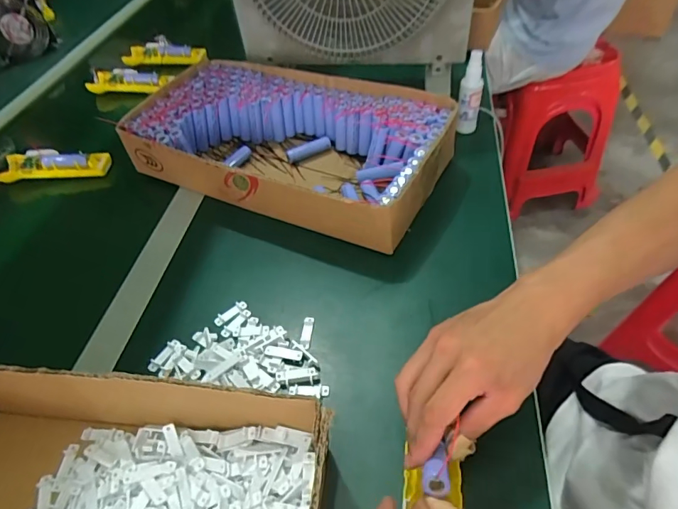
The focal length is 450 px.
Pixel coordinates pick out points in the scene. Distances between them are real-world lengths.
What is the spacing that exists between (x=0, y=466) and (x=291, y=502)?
0.26 meters

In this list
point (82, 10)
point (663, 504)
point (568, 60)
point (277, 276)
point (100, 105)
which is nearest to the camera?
point (663, 504)

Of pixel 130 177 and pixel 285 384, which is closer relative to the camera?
pixel 285 384

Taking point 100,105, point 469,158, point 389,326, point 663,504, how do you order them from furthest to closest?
point 100,105 → point 469,158 → point 389,326 → point 663,504

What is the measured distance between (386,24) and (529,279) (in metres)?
0.47

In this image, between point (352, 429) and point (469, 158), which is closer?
point (352, 429)

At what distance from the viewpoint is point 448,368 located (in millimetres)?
303

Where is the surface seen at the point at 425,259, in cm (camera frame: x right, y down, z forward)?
(9.9, 0.6, 51.5)

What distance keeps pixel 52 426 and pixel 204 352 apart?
0.14m

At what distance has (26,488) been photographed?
371mm

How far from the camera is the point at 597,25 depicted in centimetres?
114.4

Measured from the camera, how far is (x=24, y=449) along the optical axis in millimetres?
392

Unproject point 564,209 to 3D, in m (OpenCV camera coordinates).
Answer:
(0.789, -0.158, 1.569)

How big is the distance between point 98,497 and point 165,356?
13.0 centimetres

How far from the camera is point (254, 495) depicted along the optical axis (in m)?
0.33

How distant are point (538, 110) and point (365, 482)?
1325 millimetres

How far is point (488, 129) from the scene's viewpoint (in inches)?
27.34

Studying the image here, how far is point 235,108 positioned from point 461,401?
0.51 metres

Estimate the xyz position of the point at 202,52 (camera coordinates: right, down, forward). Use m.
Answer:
(-0.276, -0.408, 0.910)

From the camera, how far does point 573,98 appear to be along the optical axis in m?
1.34

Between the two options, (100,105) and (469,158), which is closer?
(469,158)

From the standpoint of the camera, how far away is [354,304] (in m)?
0.48

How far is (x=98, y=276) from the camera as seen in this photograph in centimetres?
68.8
